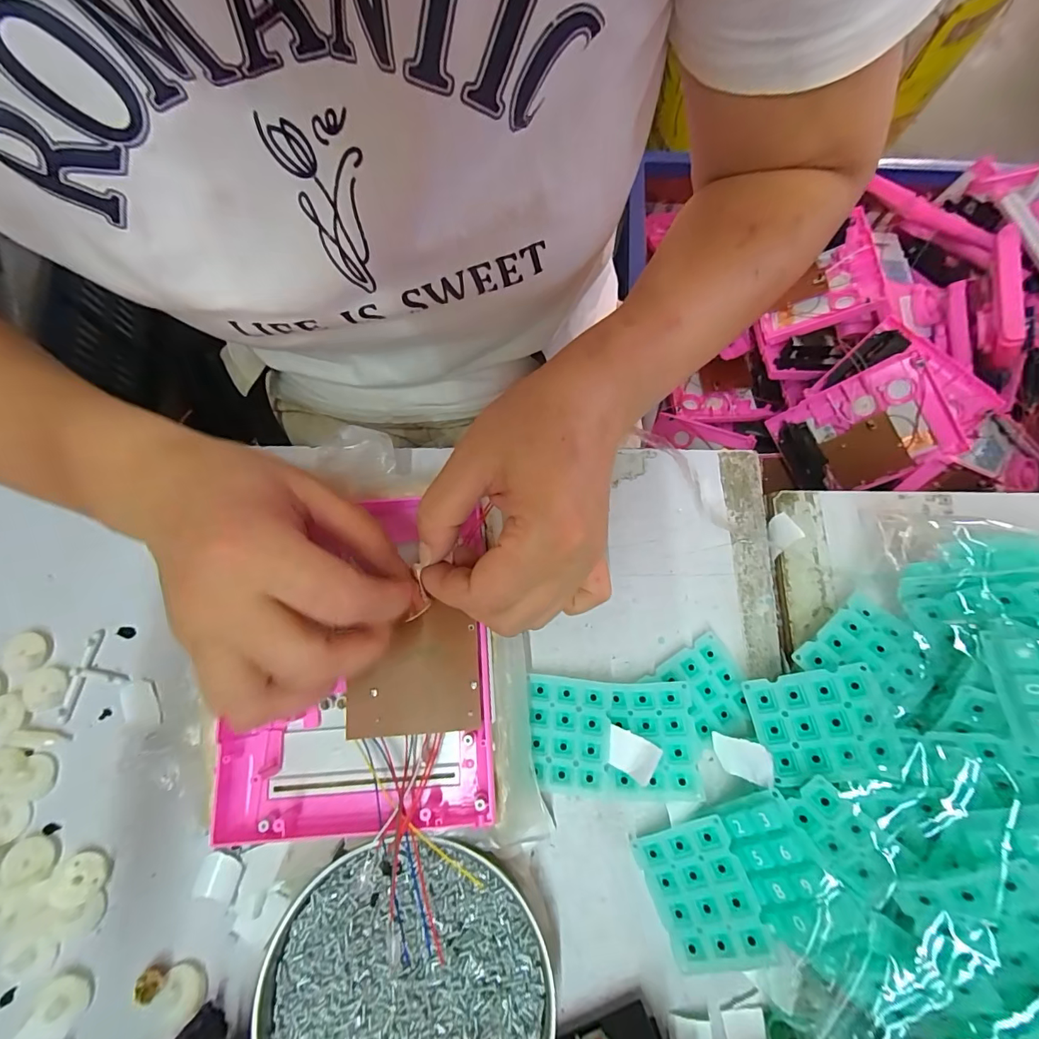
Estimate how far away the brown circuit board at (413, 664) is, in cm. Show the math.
Opposite edges: (434, 600), (434, 733)
True size ≈ 6.8 cm
Size in the image = 733 - 600 = 133 px
Focal length ≈ 450 px
Depth = focal length * true size / size in the image = 450 * 6.8 / 133 = 23.0 cm
